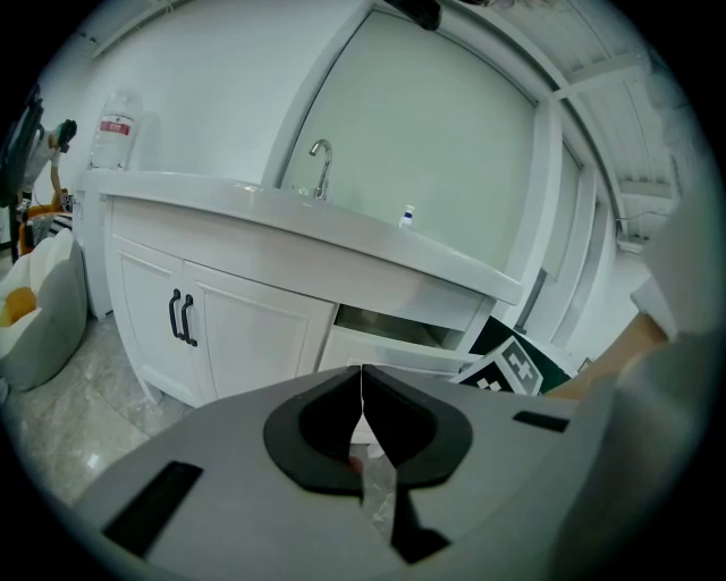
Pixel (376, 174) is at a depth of 74.3 cm.
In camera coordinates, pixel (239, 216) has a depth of 18.3 cm.
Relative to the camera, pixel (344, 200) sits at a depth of 76.6 cm.
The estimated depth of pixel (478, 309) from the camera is 31.6 cm.
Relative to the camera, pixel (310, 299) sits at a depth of 27.0 cm.
